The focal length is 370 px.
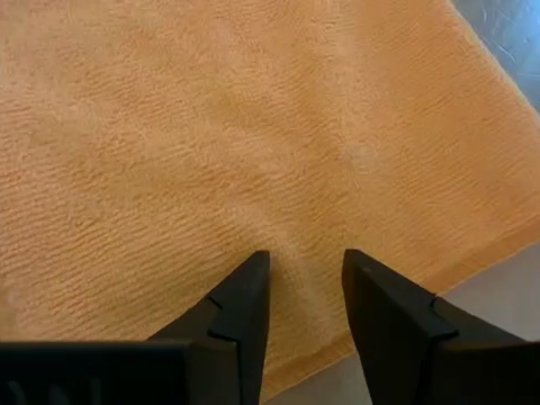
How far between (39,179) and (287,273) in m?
0.080

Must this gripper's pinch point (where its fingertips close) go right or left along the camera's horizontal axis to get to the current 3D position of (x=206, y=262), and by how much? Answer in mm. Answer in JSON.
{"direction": "left", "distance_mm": 28}

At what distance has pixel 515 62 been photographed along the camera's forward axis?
0.165 meters

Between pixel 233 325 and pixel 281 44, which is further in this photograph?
pixel 281 44

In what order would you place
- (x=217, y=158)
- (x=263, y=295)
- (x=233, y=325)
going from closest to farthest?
(x=233, y=325)
(x=263, y=295)
(x=217, y=158)

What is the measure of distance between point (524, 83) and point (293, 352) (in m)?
0.154

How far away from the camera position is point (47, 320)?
9.8 cm

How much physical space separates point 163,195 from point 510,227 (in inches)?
4.67

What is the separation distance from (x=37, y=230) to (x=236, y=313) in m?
0.072

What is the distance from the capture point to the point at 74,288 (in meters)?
0.101

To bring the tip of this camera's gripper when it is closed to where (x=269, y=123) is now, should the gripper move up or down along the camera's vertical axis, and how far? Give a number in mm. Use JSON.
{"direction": "up", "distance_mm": 48}

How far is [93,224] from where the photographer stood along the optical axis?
0.107 meters

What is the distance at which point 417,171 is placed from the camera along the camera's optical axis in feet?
0.426

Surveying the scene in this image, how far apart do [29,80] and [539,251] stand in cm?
19.0

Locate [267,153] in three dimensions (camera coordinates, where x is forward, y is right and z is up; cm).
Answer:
(12.3, -0.1, 1.6)

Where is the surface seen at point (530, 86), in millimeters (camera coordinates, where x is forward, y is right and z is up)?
(162, 116, 52)

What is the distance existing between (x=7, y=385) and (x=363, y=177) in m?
0.111

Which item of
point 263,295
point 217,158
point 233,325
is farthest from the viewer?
point 217,158

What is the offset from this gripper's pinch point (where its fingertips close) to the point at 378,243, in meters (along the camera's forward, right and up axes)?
(0.010, 0.026, 0.007)

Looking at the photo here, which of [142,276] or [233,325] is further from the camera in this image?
[142,276]

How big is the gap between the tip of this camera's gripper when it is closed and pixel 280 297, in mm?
11

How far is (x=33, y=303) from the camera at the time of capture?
9.8 centimetres

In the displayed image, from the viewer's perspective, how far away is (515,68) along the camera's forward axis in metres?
0.164

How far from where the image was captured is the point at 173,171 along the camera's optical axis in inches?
4.56

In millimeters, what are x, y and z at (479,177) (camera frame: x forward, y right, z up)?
(132, 76, 9)

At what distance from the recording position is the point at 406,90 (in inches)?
5.55

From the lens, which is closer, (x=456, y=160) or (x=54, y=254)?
(x=54, y=254)
